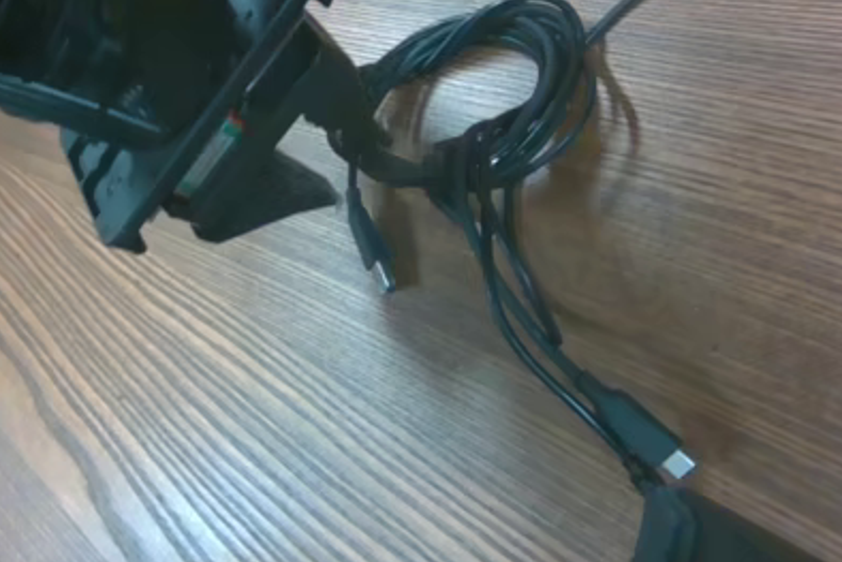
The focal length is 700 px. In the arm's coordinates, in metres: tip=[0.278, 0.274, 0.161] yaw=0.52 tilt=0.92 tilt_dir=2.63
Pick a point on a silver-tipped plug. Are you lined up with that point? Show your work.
Silver-tipped plug: at (669, 462)
Going straight down, the gripper lands at: (610, 508)
Error right in the image ≈ 0.021 m
Error up in the image ≈ 0.014 m
Image right, in the arm's axes = (cos(yaw), sin(yaw)) = (cos(0.52), sin(0.52)) = (0.868, 0.497)
Image up, in the arm's axes = (-sin(yaw), cos(yaw)) = (-0.497, 0.868)
Move = error right × image right + error up × image up = 0.021 × (0.868, 0.497) + 0.014 × (-0.497, 0.868) = (0.011, 0.023) m
Target = tip + move = (0.278, 0.274) + (0.011, 0.023) = (0.289, 0.297) m
Distance to move = √(0.011² + 0.023²) = 0.025 m
Lined up (within 0.02 m)? 0.025 ≥ 0.02, so no
